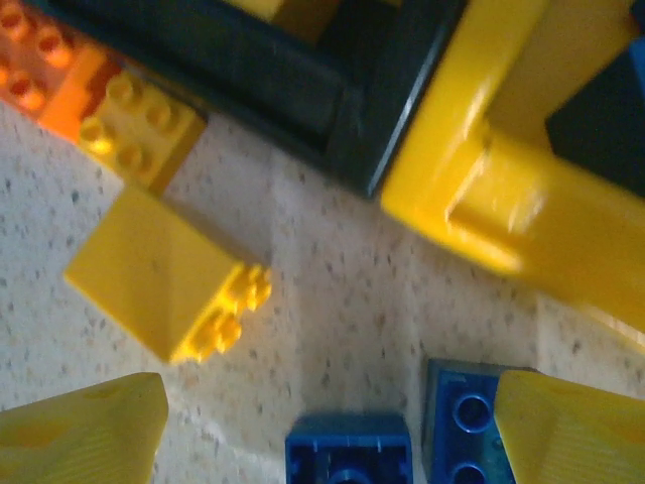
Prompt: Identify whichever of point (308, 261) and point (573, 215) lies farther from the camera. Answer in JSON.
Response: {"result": "point (308, 261)"}

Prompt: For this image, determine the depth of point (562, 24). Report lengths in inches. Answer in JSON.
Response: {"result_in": 4.7}

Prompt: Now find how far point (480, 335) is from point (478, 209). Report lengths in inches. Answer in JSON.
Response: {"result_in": 2.0}

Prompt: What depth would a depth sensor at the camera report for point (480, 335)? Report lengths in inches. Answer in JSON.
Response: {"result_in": 4.6}

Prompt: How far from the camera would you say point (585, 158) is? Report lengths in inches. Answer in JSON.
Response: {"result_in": 4.0}

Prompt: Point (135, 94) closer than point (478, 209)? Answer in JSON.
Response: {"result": false}

